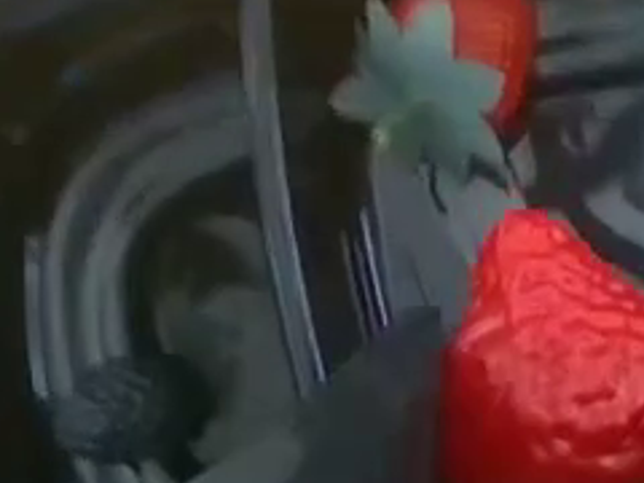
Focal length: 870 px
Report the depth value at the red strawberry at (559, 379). About 0.088 metres from the camera.
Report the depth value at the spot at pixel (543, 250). About 0.101 metres from the camera.
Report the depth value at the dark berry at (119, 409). About 0.180 metres from the camera.
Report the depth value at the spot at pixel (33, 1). About 0.162 metres from the camera.
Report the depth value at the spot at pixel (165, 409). About 0.180 metres from the camera.
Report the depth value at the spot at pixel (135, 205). About 0.185 metres from the camera.
